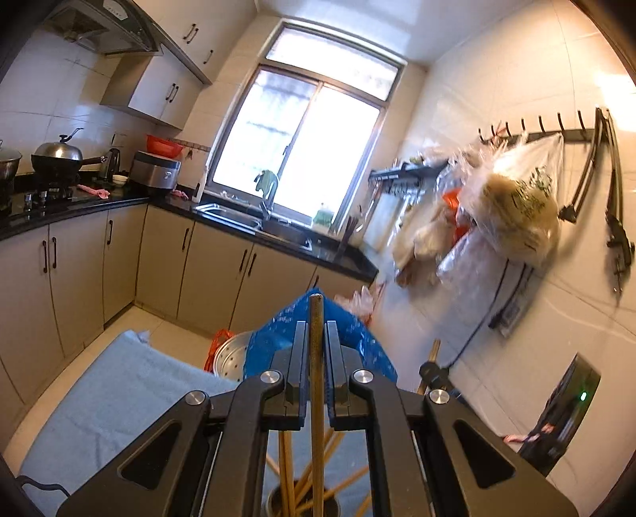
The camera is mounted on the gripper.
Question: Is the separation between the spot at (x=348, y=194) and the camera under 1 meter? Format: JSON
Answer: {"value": false}

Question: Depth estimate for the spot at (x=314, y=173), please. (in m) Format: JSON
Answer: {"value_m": 1.82}

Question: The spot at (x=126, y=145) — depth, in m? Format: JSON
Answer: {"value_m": 1.20}

